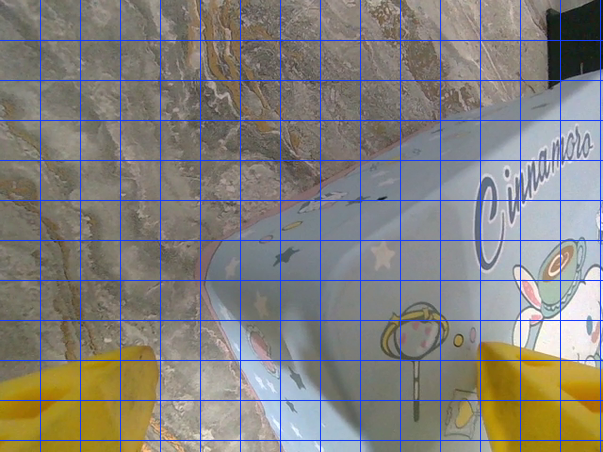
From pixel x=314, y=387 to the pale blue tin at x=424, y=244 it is 3.9 centimeters.
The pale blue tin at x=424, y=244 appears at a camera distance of 8.0 centimeters.
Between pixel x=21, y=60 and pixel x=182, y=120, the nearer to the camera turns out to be pixel x=21, y=60.
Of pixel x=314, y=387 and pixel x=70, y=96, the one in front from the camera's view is pixel x=314, y=387.
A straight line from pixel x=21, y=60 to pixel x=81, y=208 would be 4.2 centimeters long.
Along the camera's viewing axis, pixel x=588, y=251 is 12.8 centimeters out.
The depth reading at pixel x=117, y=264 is 11.3 centimeters.
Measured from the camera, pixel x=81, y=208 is 10.7 centimeters away.
